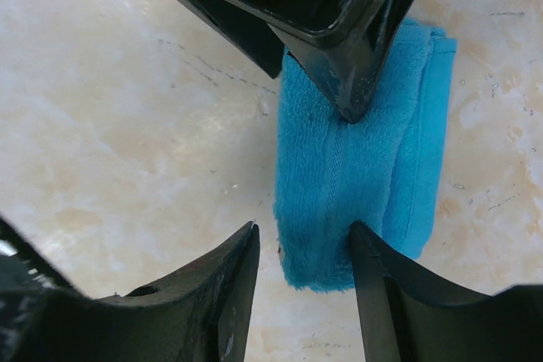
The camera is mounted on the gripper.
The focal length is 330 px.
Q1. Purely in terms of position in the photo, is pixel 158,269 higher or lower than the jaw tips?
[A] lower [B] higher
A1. [A] lower

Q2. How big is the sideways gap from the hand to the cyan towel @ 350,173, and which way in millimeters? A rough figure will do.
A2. 20 millimetres to the right

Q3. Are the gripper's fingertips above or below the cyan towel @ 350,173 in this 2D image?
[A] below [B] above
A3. [A] below

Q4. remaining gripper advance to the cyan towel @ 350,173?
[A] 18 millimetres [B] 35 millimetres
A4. [A] 18 millimetres

